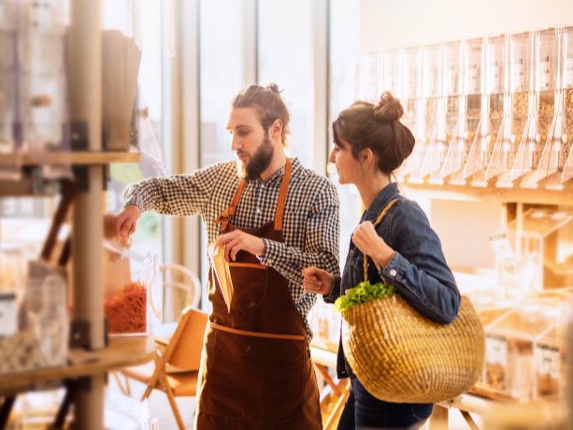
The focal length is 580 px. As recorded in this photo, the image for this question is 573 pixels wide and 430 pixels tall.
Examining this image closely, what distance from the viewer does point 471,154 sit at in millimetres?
2521

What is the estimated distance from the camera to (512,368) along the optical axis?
1653 millimetres

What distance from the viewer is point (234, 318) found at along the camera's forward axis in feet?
7.04

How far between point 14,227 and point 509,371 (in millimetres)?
1448

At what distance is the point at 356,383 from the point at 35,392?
0.98 meters

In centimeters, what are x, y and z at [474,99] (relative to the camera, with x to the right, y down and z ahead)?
(81, -50, 252)

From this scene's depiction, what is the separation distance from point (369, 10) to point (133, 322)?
2.47 m

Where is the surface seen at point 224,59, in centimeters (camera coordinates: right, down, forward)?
(-49, -123, 459)

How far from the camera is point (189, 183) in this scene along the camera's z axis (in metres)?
2.40

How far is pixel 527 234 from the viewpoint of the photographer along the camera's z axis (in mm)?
2174

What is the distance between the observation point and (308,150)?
4099 millimetres

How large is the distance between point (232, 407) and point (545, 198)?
4.68 feet

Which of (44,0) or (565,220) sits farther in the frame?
(565,220)

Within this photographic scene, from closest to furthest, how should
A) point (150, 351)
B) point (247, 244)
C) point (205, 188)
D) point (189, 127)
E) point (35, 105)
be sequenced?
point (35, 105)
point (150, 351)
point (247, 244)
point (205, 188)
point (189, 127)

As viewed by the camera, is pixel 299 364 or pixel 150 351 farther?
pixel 299 364

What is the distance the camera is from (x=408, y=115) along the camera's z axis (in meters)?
2.76

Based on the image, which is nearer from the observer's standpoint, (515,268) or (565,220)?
(565,220)

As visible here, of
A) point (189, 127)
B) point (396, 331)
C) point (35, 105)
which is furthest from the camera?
point (189, 127)

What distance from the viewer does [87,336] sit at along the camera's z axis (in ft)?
3.89

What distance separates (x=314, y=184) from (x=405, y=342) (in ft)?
2.89

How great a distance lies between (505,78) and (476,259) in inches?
36.6

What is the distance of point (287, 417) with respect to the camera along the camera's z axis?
2137 millimetres

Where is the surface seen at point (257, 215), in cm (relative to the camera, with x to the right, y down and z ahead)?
(-11, 0, 223)
